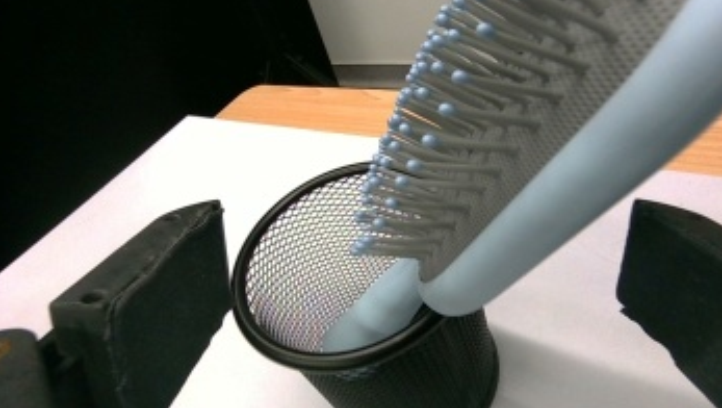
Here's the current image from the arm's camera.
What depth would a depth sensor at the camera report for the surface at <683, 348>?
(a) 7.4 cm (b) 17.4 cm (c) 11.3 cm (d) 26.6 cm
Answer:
a
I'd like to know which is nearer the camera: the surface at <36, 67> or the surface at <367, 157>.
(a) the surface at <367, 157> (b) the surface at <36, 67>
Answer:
a
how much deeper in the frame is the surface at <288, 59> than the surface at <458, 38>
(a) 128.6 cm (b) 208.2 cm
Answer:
a
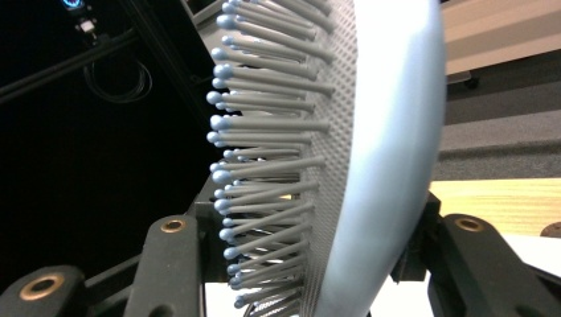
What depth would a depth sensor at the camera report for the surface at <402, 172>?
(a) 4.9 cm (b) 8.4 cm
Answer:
a
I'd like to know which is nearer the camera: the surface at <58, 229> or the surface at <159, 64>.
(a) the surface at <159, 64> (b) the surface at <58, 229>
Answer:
b
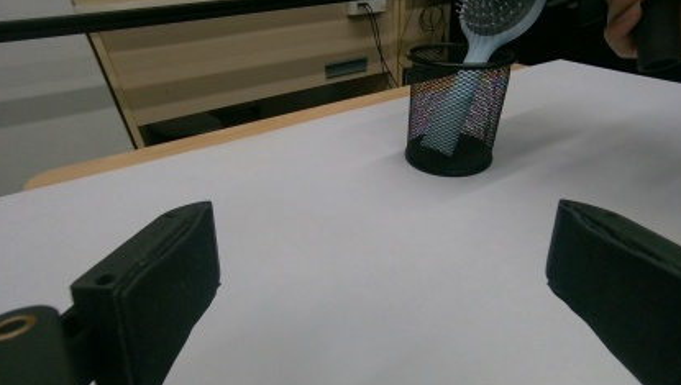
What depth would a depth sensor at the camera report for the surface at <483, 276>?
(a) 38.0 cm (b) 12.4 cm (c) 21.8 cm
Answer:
c
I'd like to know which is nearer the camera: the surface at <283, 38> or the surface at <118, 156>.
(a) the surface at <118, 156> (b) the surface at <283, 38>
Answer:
a
